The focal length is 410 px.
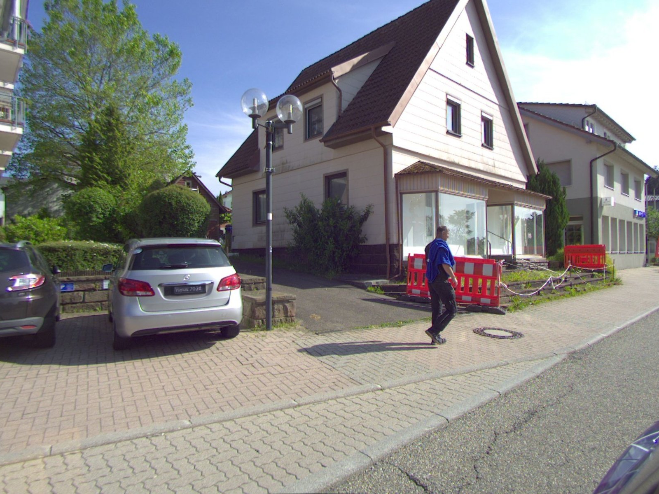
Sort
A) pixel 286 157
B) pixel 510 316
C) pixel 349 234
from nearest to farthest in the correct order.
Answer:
pixel 510 316, pixel 349 234, pixel 286 157

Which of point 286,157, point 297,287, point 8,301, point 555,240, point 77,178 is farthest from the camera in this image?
point 77,178

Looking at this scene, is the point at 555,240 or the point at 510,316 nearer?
the point at 510,316

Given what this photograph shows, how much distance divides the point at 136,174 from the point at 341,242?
18.9 metres

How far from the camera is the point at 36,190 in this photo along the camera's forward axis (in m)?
28.8

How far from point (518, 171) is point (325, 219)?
9.84 meters

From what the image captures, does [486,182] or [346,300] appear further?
[486,182]

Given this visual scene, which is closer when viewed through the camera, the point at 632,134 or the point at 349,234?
the point at 349,234

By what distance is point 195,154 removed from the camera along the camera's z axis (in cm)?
2787

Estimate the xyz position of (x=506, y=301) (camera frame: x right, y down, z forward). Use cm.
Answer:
(406, 121, 955)

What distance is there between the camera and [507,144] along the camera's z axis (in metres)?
17.0

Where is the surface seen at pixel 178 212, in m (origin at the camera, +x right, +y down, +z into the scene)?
(-4.04, -0.89, 10.77)

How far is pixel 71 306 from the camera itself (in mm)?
9230

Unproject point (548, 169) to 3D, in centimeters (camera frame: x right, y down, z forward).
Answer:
(1264, -430, 2402)

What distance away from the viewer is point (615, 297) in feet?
38.6

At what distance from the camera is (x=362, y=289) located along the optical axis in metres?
10.8

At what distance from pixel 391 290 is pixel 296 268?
3706mm

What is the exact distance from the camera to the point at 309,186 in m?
14.4

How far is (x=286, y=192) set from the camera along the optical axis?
15.5 m

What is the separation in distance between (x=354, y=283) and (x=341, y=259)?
1.44 meters

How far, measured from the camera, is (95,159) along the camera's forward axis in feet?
71.5

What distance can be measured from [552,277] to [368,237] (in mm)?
5945

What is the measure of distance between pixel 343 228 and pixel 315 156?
11.0 feet
